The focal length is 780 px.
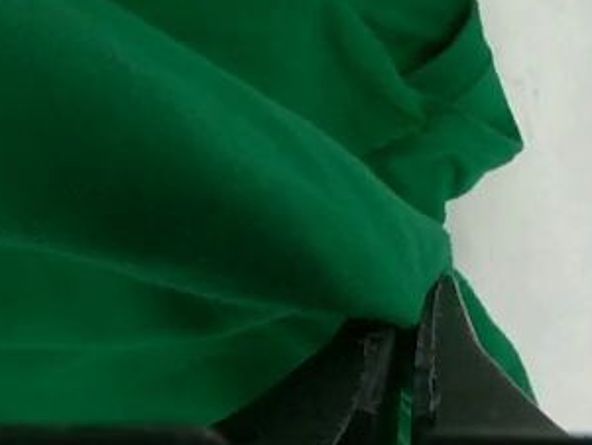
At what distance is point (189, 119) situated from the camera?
12.9 cm

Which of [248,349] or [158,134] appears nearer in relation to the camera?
[158,134]

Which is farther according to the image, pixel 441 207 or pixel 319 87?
pixel 441 207

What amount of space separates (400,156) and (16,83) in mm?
132

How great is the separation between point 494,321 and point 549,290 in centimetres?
2.9

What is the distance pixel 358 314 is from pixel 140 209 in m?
0.038

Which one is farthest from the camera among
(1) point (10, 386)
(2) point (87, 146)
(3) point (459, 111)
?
(3) point (459, 111)

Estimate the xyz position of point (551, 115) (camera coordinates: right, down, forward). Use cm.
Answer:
(9.5, -4.0, 27.8)

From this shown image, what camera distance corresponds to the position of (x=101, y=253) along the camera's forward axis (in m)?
0.131

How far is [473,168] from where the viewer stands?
246 mm

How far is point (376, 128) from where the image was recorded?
0.222 meters

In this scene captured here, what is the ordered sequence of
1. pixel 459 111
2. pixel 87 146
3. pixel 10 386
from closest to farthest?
pixel 87 146 < pixel 10 386 < pixel 459 111

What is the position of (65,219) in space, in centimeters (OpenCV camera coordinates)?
(-3.4, -0.1, 12.6)

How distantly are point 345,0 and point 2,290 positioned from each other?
0.364 ft

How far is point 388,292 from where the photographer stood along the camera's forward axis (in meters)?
0.129

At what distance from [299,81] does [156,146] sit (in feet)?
0.286

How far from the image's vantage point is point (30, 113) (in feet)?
0.393

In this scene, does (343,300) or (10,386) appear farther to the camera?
(10,386)

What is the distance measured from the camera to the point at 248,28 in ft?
0.645

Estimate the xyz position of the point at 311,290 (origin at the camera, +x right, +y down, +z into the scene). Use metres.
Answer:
(0.003, 0.011, 0.134)

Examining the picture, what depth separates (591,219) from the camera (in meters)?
0.312

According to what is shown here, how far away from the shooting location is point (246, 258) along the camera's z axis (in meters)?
0.133
